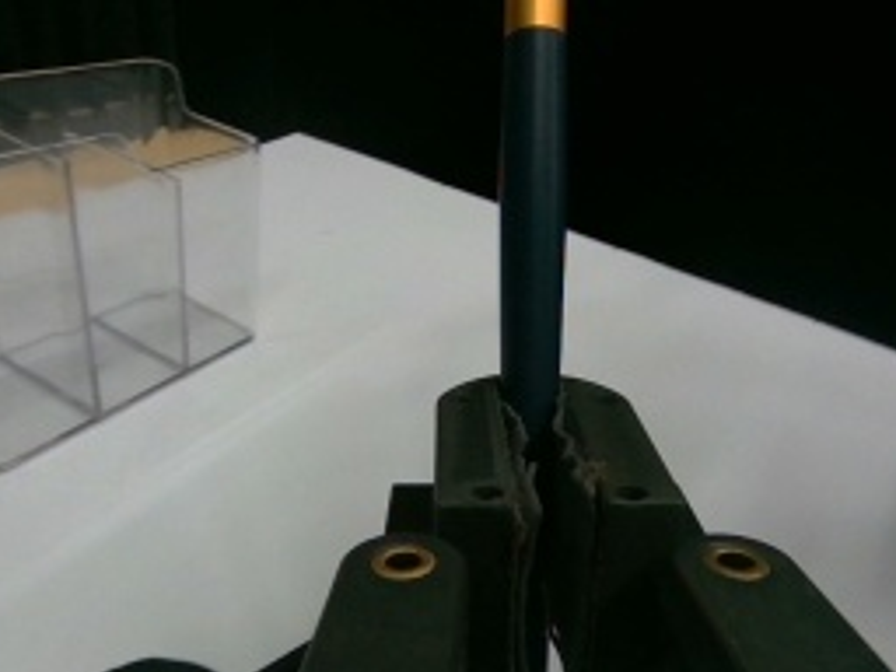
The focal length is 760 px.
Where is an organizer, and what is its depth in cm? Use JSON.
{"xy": [29, 246], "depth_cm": 22.1}
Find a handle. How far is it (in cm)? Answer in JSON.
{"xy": [530, 225], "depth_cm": 7.9}
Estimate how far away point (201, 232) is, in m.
0.275
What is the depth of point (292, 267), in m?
0.392
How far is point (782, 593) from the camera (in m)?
0.066
